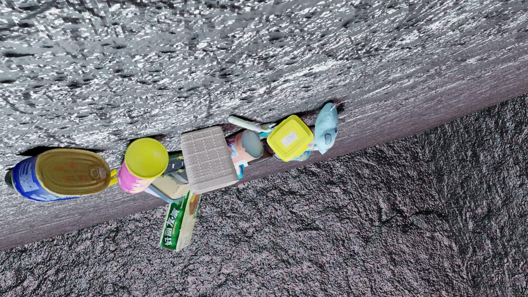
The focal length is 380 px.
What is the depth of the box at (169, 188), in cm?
93.0
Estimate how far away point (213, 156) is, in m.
0.680
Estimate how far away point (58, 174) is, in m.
0.554
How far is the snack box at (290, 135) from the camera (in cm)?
85.0
